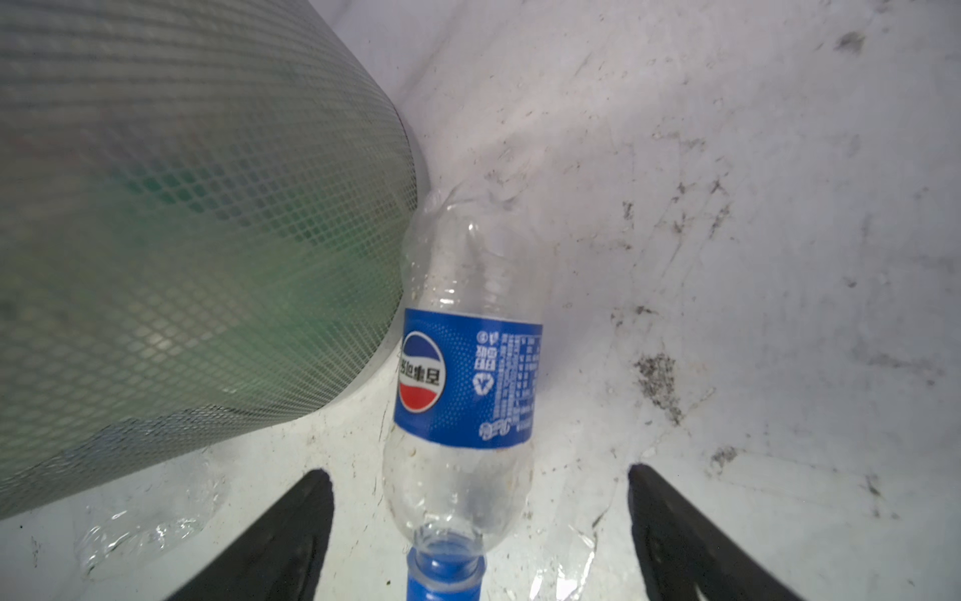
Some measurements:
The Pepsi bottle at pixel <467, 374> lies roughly 3.1 centimeters from the fingertips.
